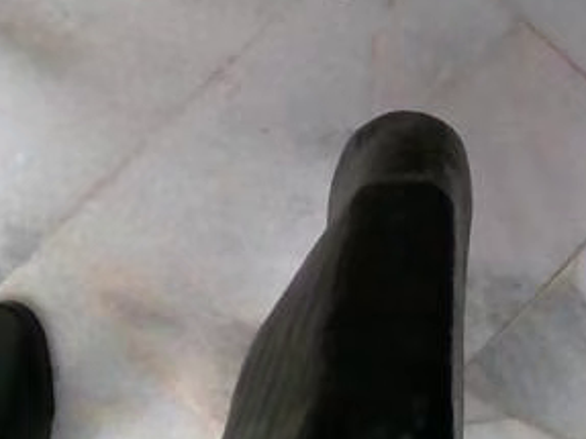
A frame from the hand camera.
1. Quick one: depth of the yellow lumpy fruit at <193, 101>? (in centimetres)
Not in the image
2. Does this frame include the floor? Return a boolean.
True
